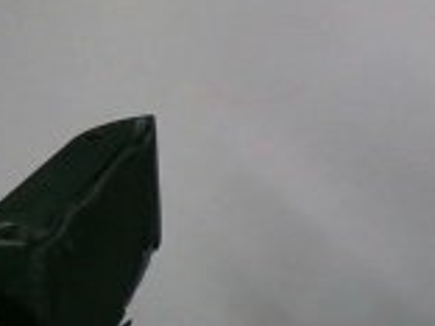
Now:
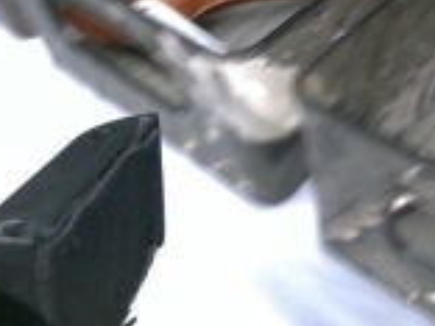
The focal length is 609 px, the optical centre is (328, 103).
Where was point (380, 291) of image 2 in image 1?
out of view
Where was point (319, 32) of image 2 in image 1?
out of view
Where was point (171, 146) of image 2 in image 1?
out of view
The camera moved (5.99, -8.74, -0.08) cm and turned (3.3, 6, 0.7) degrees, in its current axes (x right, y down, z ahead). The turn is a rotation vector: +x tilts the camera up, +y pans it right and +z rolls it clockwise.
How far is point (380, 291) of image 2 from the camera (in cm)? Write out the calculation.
Same point in image 1: out of view, so can't triangulate
Estimated depth ~ 20.1 cm
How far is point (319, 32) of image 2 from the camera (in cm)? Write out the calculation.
Same point in image 1: out of view, so can't triangulate
Estimated depth ~ 19.6 cm
